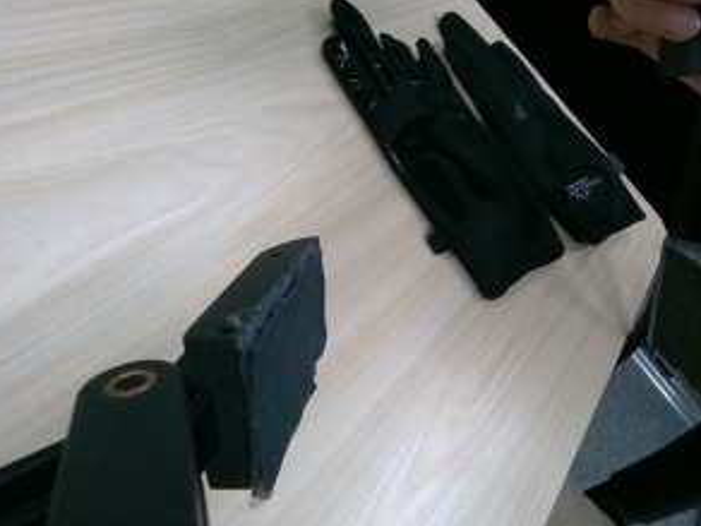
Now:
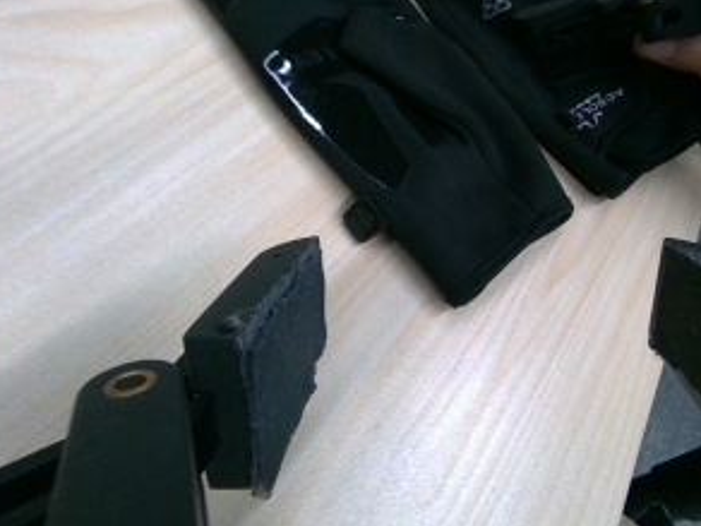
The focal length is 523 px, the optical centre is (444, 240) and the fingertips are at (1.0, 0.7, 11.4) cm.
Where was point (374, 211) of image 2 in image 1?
[446, 236]
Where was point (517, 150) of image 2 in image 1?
[531, 208]
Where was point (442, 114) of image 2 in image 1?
[487, 181]
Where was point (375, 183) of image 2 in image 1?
[447, 220]
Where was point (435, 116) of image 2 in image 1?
[482, 183]
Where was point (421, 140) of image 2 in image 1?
[474, 197]
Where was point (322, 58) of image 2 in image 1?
[419, 142]
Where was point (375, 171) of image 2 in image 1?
[447, 212]
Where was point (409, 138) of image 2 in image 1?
[467, 194]
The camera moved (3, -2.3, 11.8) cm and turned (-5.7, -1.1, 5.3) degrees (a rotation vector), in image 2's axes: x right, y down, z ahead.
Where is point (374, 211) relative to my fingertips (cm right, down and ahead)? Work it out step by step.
In image 1: (446, 236)
Lens distortion: small
Corrected for the turn = (446, 236) rotated by (5.7, 1.1, -5.3) degrees = (453, 183)
Shift in x = 453 − 374 = 79 px
Pixels from centre = 453 − 444 = 9 px
Depth = (focal length × move right − pixels from centre × move ahead) / shift = (523 × 3 − 9 × 11.8) / 79 = (1569 − 106.2) / 79 = 1462.8 / 79 = 18.5 cm
Right of the camera = (x − centre x) × depth / focal length = (374 − 444) × 18.5 / 523 = -2.5 cm
Down from the camera = (y − centre y) × depth / focal length = (211 − 240) × 18.5 / 523 = -1.0 cm
From the fingertips = (right, down, depth) − fingertips = (-2.5, -1.0, 18.5) − (1.0, 0.7, 11.4) = (-3.5, -1.7, 7.1) cm
If I closed now, would that point be between the fingertips? no
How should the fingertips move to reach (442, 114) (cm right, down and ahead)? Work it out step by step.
In image 1: (487, 181)
Lens distortion: small
Corrected for the turn = (487, 181) rotated by (5.7, 1.1, -5.3) degrees = (490, 123)
Shift in x = 490 − 442 = 48 px
Pixels from centre = 490 − 444 = 46 px
Depth = (focal length × move right − pixels from centre × move ahead) / shift = (523 × 3 − 46 × 11.8) / 48 = (1569 − 542.8) / 48 = 1026.2 / 48 = 21.4 cm
Right of the camera = (x − centre x) × depth / focal length = (442 − 444) × 21.4 / 523 = -0.1 cm
Down from the camera = (y − centre y) × depth / focal length = (114 − 240) × 21.4 / 523 = -5.2 cm
From the fingertips = (right, down, depth) − fingertips = (-0.1, -5.2, 21.4) − (1.0, 0.7, 11.4) = (-1.1, -5.9, 10.0) cm
If I closed now, would that point be between the fingertips? no
